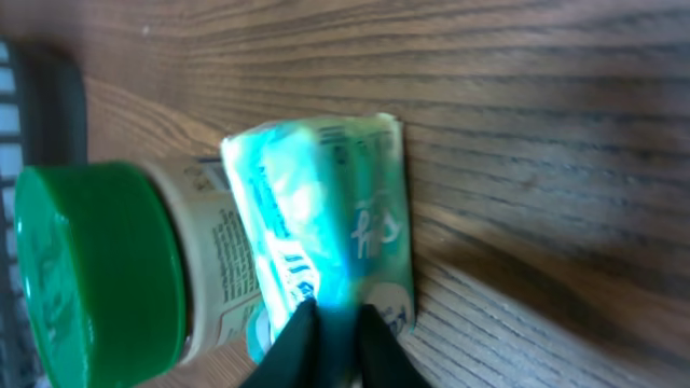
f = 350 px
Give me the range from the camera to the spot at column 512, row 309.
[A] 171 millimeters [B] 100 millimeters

[B] 100 millimeters

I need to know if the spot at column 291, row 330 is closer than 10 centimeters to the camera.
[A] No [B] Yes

[B] Yes

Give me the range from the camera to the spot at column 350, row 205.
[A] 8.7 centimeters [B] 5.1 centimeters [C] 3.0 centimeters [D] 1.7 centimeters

[A] 8.7 centimeters

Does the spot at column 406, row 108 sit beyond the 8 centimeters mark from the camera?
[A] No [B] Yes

[B] Yes

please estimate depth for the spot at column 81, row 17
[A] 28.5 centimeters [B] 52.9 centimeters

[A] 28.5 centimeters

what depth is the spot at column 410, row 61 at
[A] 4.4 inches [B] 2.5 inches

[A] 4.4 inches

